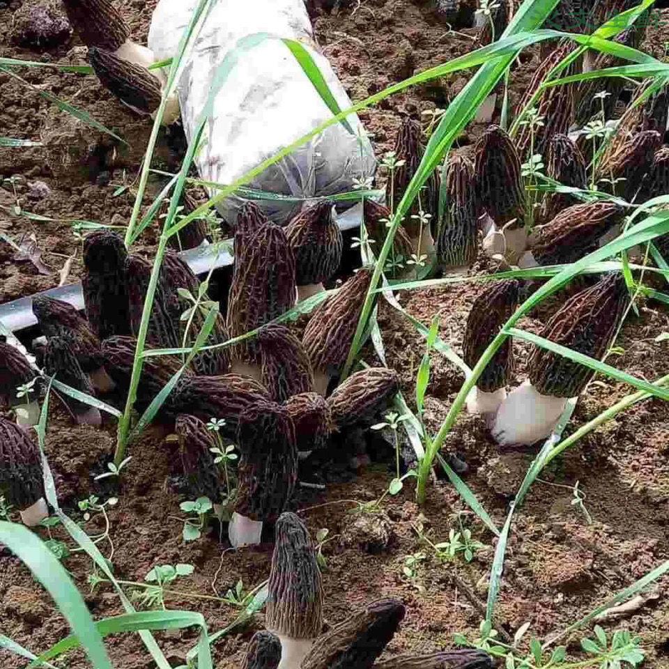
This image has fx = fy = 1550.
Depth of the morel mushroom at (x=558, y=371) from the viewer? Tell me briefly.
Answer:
Somewhere near 0.752 metres.
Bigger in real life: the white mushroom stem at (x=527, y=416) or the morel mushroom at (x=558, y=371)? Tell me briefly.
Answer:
Looks like the morel mushroom.
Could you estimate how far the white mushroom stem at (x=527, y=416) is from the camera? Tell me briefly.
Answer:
0.777 metres from the camera.
